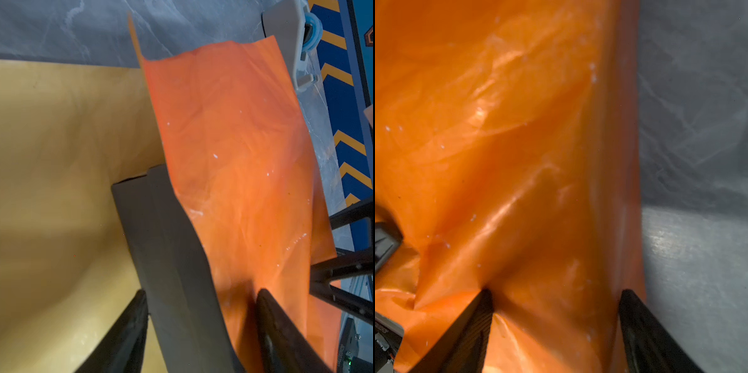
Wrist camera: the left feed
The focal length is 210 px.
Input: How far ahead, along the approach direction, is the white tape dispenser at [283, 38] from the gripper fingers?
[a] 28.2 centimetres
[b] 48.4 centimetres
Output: [a]
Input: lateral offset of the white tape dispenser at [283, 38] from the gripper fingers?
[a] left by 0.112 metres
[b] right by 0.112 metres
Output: [b]
